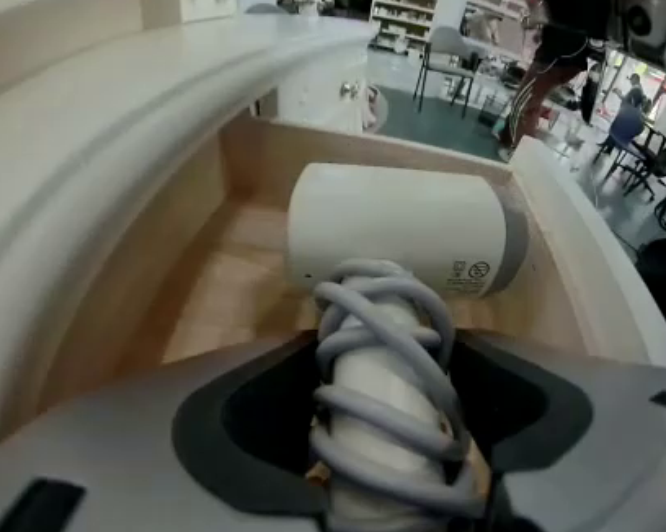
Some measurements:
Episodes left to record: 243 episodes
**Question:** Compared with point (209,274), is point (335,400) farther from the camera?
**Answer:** nope

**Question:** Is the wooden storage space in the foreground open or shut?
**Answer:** Open

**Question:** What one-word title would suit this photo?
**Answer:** Hairdryer

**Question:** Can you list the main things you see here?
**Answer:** A pale hair dryer with a grey cord, a wooden drawer, a gripper, chairs, shelves and people in the background.

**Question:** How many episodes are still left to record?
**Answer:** 243 episodes

